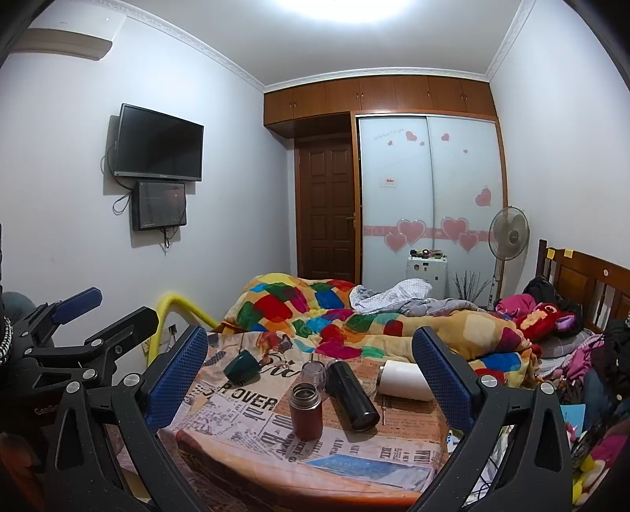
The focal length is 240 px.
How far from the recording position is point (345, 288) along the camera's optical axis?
4.550ft

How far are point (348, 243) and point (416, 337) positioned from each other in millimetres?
2984

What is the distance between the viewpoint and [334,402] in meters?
0.49

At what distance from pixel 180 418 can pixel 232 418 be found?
0.16 m

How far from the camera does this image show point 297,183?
3.17 meters

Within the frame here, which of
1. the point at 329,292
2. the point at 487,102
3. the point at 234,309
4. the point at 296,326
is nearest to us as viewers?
the point at 296,326

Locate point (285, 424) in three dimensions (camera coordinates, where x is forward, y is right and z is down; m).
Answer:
(0.435, -0.046, 0.350)

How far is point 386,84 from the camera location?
1.95m

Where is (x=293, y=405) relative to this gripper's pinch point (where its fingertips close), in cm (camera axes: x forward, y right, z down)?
(24.4, -2.6, 21.7)

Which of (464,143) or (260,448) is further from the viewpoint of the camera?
(464,143)

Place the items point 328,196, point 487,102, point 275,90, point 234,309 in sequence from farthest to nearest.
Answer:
point 328,196, point 275,90, point 487,102, point 234,309

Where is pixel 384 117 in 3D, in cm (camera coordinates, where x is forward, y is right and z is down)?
(207.4, 77.7, -144.8)

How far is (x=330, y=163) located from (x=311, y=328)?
2.47 meters

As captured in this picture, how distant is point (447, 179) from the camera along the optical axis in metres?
1.96

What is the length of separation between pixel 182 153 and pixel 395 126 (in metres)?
1.96

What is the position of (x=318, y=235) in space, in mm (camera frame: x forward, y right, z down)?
(3185, 149, -326)

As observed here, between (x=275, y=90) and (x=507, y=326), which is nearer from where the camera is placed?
(x=507, y=326)

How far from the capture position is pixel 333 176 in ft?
9.80

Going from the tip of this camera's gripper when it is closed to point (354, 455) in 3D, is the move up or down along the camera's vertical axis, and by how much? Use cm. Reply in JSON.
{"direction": "down", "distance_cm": 32.7}

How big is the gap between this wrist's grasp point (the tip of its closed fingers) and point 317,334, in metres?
0.95

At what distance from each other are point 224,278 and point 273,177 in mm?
1453

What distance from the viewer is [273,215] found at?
9.416 feet

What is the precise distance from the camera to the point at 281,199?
3.06m

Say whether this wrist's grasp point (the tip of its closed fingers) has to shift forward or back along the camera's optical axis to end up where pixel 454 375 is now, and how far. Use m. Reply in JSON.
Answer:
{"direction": "back", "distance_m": 0.050}

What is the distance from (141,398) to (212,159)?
207.7cm

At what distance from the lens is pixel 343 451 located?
1.161ft

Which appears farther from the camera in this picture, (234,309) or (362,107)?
(362,107)
